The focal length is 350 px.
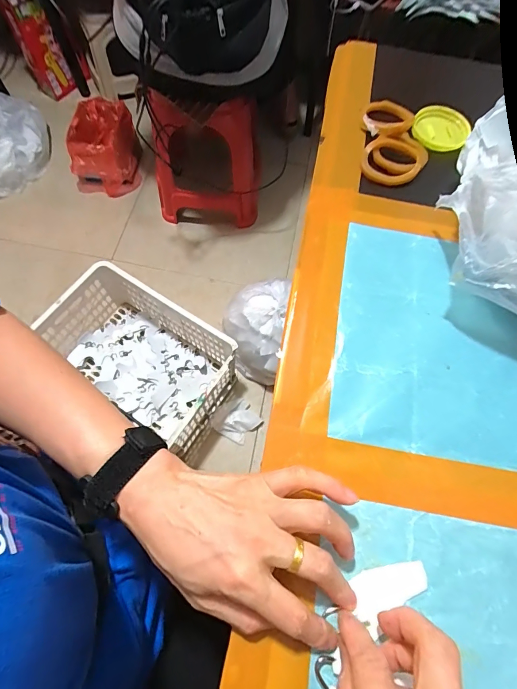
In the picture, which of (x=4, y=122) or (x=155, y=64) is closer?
(x=155, y=64)

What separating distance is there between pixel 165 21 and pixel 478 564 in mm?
885

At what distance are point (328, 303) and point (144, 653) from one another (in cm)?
40.7

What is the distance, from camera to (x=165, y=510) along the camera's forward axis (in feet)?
0.772

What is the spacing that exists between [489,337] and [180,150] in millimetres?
958

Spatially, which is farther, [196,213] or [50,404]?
[196,213]

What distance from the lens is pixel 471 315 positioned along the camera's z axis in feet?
1.080

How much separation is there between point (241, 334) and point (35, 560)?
77.7cm

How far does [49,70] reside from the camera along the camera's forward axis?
1358 millimetres

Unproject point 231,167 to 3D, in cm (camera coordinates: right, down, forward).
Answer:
(-8.0, -52.1, 104.1)

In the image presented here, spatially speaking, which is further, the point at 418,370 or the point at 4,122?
the point at 4,122

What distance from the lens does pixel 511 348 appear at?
32.2cm

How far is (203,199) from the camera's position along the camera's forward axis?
1146mm

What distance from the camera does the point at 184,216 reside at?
125.1cm

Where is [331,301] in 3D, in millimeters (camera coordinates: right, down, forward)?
(70, -41, 337)

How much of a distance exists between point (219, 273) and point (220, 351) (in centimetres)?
34.3

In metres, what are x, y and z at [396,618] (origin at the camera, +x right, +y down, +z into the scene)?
(0.083, 0.165, 0.213)

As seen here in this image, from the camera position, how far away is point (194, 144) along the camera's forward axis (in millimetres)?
977

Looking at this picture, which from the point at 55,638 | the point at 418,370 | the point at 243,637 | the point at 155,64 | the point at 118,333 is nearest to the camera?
the point at 55,638

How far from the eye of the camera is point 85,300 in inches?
37.92

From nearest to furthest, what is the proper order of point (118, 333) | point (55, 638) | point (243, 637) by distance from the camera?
point (55, 638)
point (243, 637)
point (118, 333)

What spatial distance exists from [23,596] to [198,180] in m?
1.093

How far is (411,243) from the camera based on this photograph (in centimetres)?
36.7
